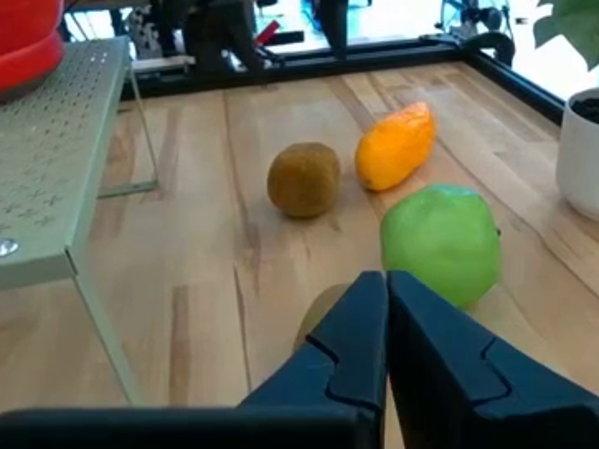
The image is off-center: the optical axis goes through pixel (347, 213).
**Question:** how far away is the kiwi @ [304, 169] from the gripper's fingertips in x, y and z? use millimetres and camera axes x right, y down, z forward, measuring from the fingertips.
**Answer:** [-40, -49, 314]

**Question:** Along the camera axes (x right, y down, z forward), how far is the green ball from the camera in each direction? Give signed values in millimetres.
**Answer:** [56, 17, 309]

